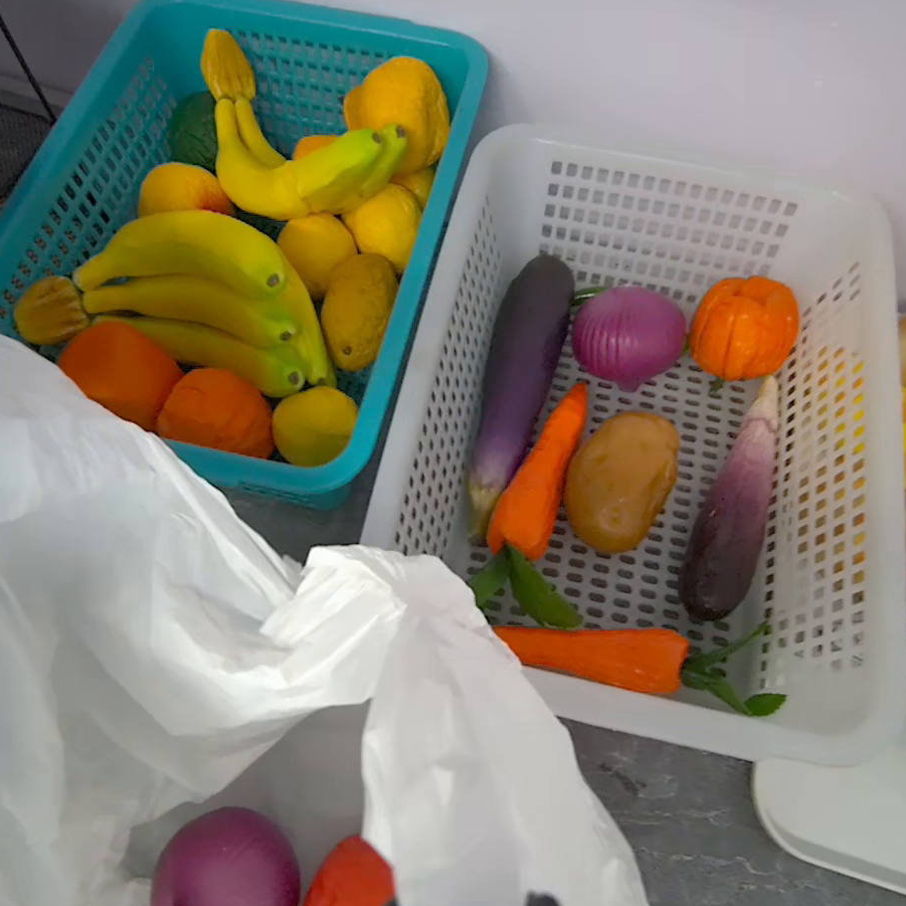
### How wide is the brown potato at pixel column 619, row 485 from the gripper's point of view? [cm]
5.9 cm

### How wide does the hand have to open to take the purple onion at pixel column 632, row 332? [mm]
71 mm

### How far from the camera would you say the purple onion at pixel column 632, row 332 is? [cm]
42.6 cm

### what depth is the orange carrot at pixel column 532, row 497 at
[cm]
41.2 cm

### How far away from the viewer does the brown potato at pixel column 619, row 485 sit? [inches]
15.7 in

